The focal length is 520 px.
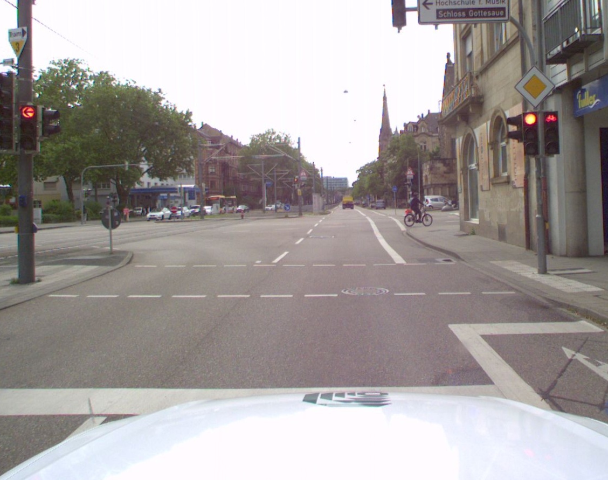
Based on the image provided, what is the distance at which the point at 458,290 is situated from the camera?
8282 mm

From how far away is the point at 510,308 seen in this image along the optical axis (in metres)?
6.79

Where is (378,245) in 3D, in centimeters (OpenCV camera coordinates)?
(256, 17, 1783)

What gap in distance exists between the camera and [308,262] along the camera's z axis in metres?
12.8

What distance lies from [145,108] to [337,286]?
2552 inches

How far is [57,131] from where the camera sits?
9.94 m

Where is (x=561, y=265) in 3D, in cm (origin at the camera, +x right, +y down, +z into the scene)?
(532, 52, 1053)

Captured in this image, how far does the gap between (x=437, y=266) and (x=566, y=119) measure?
4.56 meters

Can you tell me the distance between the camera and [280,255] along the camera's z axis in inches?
587

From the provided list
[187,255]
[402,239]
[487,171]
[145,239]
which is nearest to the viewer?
[187,255]

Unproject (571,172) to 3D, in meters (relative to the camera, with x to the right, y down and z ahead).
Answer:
(6.18, -1.55, 11.59)

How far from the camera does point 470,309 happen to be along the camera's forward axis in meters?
7.01

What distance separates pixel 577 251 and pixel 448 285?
15.8 feet

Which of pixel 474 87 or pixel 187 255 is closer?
pixel 187 255

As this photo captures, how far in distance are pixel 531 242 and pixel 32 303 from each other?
435 inches

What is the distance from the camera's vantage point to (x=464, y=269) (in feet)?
35.0

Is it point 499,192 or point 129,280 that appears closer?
point 129,280

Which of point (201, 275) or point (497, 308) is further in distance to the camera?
point (201, 275)

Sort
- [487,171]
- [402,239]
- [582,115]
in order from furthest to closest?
[402,239] > [487,171] > [582,115]

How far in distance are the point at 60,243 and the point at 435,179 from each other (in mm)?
57020

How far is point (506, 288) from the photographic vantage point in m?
8.29

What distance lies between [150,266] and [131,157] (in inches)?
2394

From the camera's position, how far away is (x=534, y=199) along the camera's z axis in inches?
502
